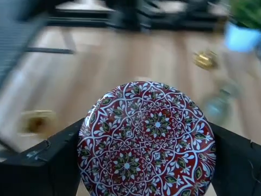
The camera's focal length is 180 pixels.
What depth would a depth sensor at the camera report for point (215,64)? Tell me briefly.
The depth is 45.5cm.
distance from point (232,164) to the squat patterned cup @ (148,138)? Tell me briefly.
I'd say 3.7cm.
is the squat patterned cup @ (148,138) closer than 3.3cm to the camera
No
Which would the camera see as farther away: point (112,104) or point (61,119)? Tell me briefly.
That would be point (61,119).
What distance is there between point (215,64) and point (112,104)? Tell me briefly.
Around 45.1cm.
